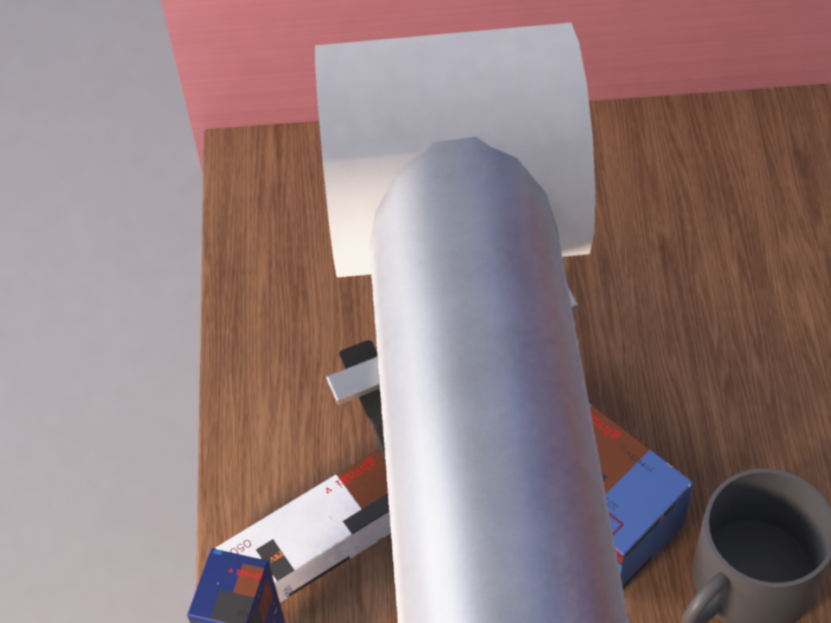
Prompt: Judging from the image, how far is the spot at column 310, row 108 from the mug at column 763, row 546 in feet? Use a full sentence.
Response: Between the spot at column 310, row 108 and the mug at column 763, row 546, the distance is 1.8 ft.

Prompt: Check whether the mug at column 763, row 546 lies at a greater depth than the spot at column 537, row 401.
Response: Yes

Prompt: I need the depth offset of the spot at column 597, row 131 relative to the spot at column 299, row 508, please. (Unit: feet) Use a full sentence.
Response: The additional distance from the camera to the spot at column 597, row 131, beyond the spot at column 299, row 508, is 0.7 ft.

